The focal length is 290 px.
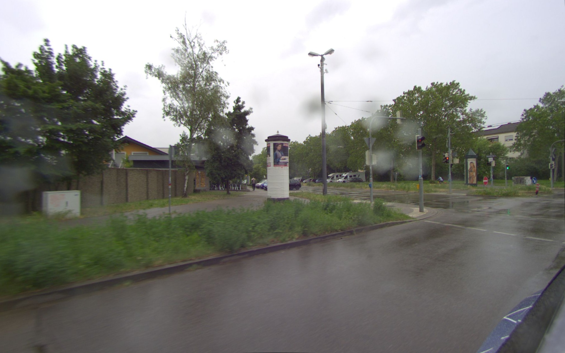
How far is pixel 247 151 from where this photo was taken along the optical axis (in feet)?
87.7

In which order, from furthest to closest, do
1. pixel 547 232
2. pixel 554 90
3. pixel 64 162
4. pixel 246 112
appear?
pixel 554 90 → pixel 246 112 → pixel 64 162 → pixel 547 232

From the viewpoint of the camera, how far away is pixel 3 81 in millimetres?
10982

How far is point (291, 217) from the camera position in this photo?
7.31 metres

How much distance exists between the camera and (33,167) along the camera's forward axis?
11.3 m

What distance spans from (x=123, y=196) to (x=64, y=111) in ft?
28.4

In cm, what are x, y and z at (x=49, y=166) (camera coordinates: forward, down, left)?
(1328, -32, 1043)

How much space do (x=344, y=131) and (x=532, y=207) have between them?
217 feet

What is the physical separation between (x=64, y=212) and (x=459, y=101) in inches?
1954

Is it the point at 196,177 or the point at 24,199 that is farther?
the point at 196,177

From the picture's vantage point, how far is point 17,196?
1417 cm

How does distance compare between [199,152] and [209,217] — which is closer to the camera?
[209,217]

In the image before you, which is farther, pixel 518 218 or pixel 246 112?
pixel 246 112

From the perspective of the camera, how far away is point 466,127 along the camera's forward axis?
43.4 metres

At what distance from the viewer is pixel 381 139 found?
183 ft

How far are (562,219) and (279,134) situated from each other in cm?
1357

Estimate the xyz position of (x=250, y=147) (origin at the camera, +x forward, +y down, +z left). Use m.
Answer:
(26.81, -2.26, 2.56)

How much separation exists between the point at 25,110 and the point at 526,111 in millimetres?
56342

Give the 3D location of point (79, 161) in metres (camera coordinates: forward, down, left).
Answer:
(14.13, -0.57, 9.64)

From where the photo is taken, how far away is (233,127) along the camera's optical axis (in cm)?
2613

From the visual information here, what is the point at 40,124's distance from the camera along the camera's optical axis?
12.3 m

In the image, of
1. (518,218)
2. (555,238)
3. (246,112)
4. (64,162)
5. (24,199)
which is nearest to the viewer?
(555,238)

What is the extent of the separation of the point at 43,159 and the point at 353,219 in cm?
1567
